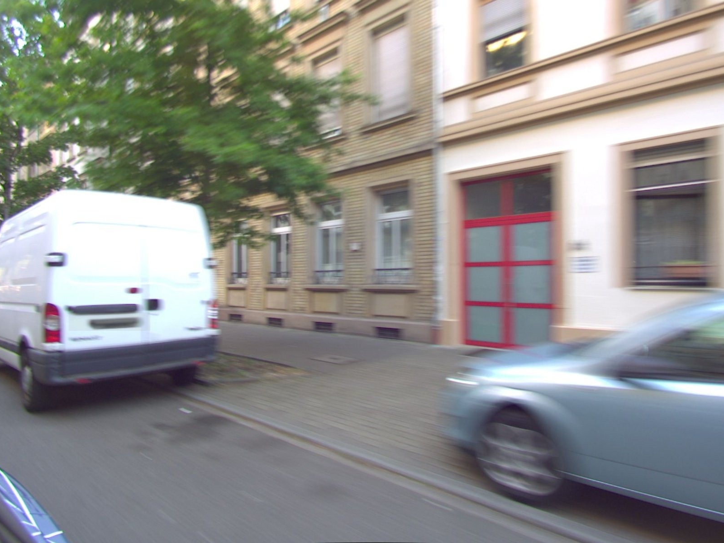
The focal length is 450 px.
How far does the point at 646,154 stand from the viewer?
679cm

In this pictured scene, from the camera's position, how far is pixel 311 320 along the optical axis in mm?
11737

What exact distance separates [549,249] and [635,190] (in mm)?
1592

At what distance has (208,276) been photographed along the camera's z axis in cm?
595

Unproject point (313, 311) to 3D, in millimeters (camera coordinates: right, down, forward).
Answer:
(-1238, 1018, 11698)

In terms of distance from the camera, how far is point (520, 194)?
11.3 metres

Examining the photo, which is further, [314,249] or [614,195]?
[314,249]

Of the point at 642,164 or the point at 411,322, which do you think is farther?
the point at 411,322

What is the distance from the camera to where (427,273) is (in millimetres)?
9321

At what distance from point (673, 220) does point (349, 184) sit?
6.64 metres

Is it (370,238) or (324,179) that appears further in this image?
(370,238)

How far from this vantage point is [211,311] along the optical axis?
236 inches

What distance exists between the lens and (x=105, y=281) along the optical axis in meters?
5.05

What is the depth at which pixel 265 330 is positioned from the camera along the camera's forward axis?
1304cm

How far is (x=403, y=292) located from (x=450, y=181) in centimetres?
245

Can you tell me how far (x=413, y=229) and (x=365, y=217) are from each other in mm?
1431

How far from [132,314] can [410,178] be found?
20.4 feet

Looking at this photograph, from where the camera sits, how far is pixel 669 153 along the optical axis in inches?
258

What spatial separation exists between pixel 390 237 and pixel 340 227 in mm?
1400

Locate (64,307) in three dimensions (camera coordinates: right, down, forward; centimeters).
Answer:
(-308, 36, 476)

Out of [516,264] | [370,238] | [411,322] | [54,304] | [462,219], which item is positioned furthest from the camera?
[370,238]

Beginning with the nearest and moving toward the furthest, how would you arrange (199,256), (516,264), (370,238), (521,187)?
(199,256), (516,264), (370,238), (521,187)

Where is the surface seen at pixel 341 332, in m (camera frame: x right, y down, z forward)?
(-0.49, 1.42, 10.90)
